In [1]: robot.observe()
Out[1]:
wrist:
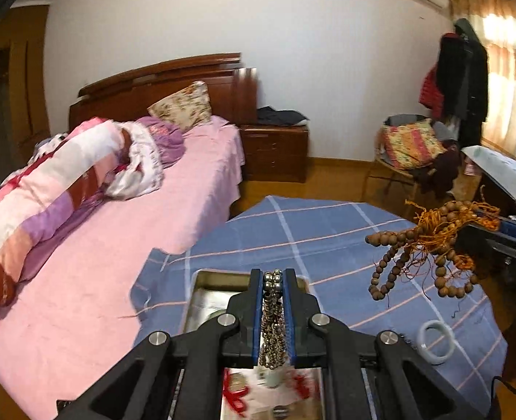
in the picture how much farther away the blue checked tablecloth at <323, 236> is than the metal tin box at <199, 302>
124 mm
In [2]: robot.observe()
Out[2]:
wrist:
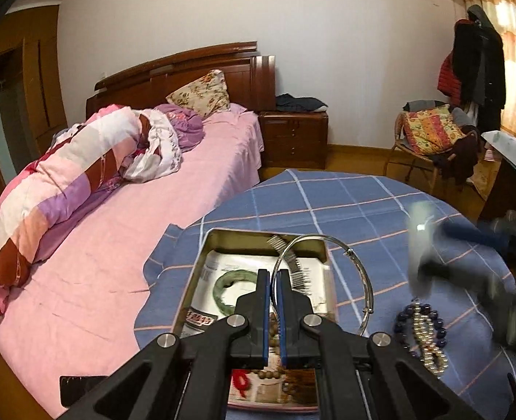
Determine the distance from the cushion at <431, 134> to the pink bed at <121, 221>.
1683 mm
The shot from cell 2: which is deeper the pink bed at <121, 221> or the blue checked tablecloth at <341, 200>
the pink bed
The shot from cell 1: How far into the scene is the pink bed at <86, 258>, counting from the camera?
524 mm
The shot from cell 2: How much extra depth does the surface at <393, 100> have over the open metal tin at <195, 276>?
1436 mm
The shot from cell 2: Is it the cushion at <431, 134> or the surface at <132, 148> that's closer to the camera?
the surface at <132, 148>
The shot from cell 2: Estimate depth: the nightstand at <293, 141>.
1661 mm
